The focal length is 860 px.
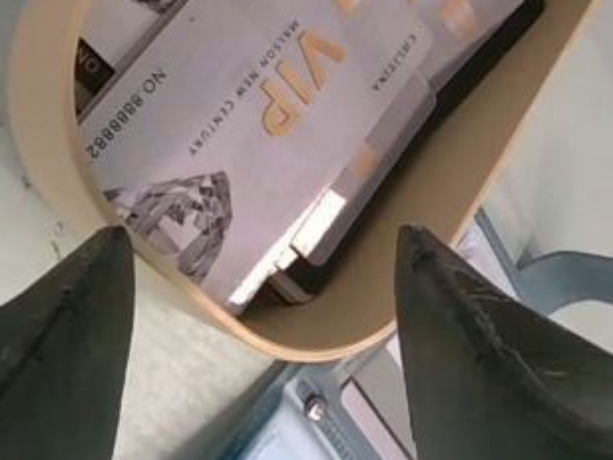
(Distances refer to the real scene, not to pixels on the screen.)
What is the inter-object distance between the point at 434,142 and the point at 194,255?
0.071 metres

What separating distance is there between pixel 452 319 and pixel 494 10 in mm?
137

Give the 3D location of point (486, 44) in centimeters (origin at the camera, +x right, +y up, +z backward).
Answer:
(4.6, 4.8, -21.8)

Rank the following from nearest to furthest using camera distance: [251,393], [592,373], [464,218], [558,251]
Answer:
[592,373], [464,218], [251,393], [558,251]

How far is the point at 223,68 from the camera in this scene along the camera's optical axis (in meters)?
0.176

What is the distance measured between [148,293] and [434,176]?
73mm

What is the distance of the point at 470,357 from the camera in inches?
3.61

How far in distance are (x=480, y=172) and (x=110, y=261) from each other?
10.3 centimetres

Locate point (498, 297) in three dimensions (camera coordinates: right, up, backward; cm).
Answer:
(2.4, -0.8, -10.9)

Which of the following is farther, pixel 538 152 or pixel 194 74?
pixel 538 152

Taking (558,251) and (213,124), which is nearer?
(213,124)

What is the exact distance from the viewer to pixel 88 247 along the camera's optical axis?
0.129 m

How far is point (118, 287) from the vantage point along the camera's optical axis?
0.419ft

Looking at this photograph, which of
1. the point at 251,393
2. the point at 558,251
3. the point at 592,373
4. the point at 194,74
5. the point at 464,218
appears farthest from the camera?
the point at 558,251

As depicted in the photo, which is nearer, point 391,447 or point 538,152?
point 391,447

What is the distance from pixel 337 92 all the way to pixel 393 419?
87 mm

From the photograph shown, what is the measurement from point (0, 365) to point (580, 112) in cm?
24.2

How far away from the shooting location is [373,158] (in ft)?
0.672

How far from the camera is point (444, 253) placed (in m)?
0.128

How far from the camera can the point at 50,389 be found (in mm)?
90

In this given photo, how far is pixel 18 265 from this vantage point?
0.596 feet

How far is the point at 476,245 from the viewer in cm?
24.8

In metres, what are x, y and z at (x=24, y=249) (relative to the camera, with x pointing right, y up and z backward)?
(-0.060, -0.004, -0.182)
